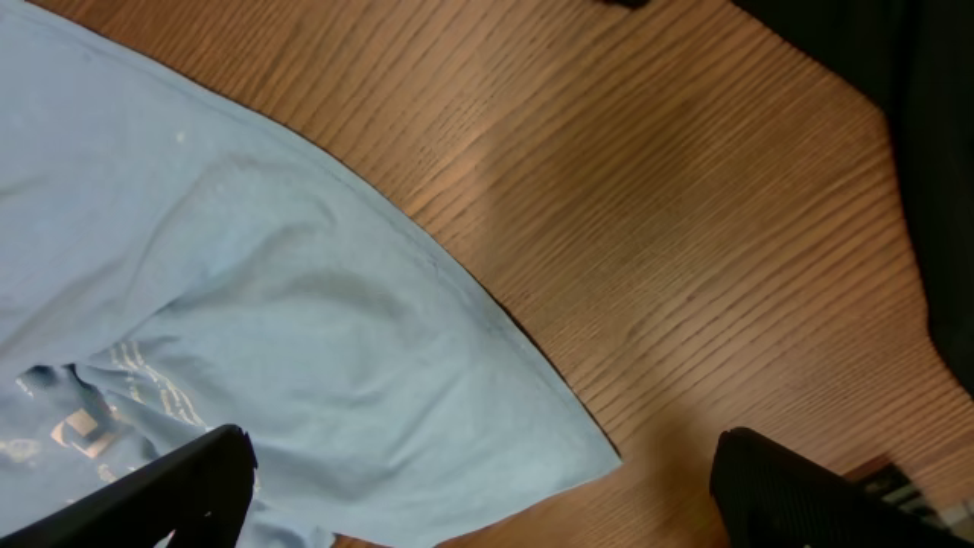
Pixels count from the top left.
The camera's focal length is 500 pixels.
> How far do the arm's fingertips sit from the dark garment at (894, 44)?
That's about 12.0 inches.
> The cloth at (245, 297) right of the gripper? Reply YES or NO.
NO.
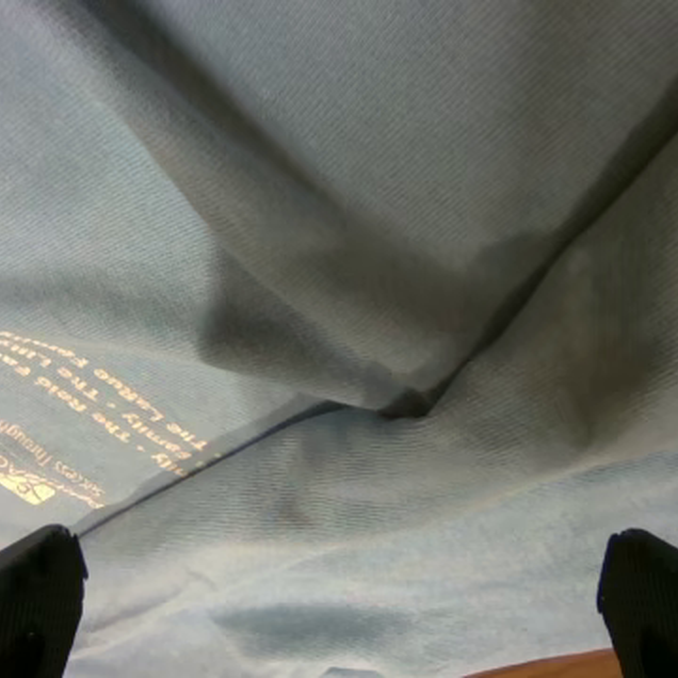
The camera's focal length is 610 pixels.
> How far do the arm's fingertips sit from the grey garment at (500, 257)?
That's about 2.4 inches.
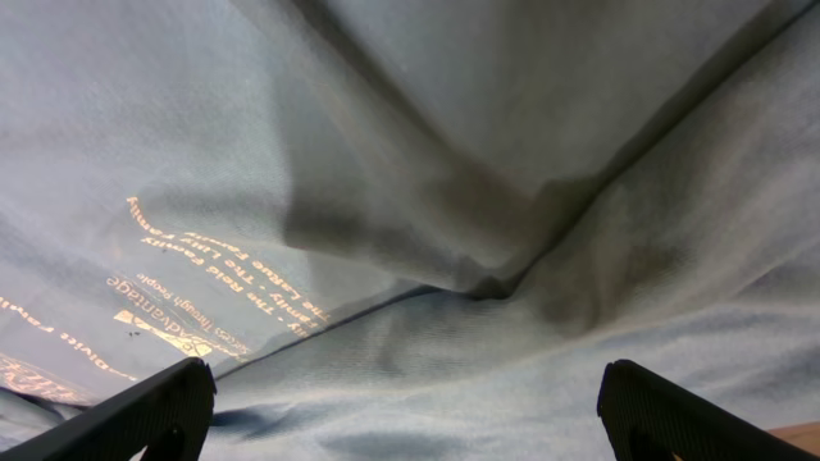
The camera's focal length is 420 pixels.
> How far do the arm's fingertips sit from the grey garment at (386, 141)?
That's about 2.4 inches.
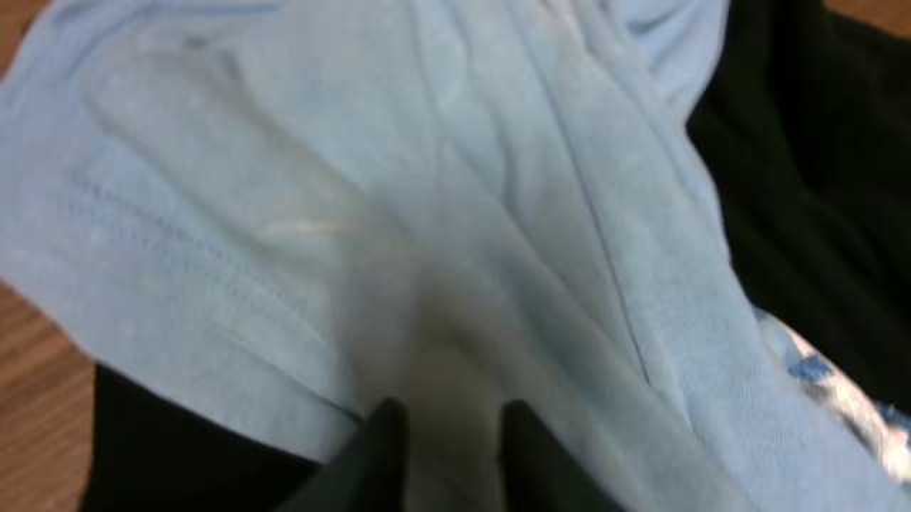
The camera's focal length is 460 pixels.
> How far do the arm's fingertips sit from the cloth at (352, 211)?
That's about 2.5 inches.
